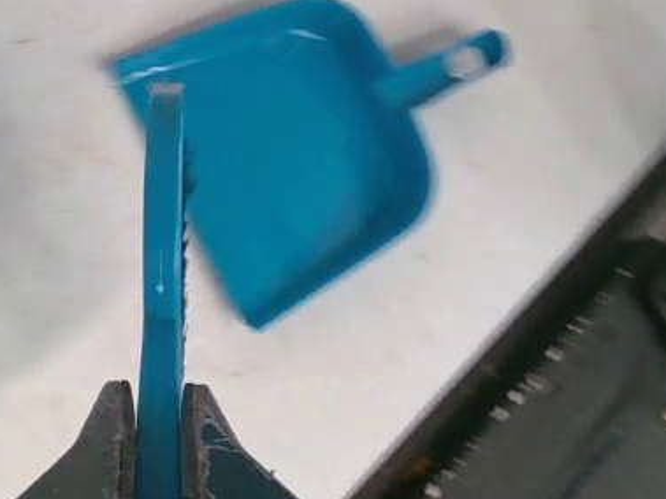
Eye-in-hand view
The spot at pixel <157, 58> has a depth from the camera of 0.320 meters.
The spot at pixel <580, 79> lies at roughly 0.453 meters from the camera.
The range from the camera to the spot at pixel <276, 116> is 0.350 meters.
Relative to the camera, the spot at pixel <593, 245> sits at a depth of 0.446 meters.
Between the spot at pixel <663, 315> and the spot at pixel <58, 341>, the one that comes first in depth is the spot at pixel <58, 341>.
